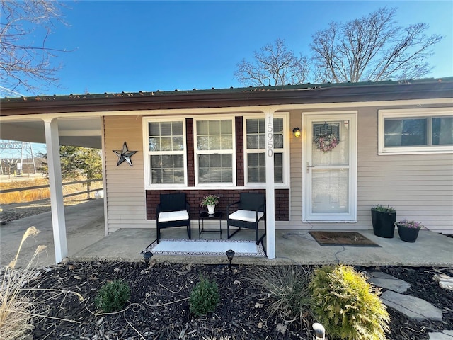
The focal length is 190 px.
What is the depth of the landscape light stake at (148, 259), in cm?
264.8
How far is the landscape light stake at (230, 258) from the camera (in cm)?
255.5
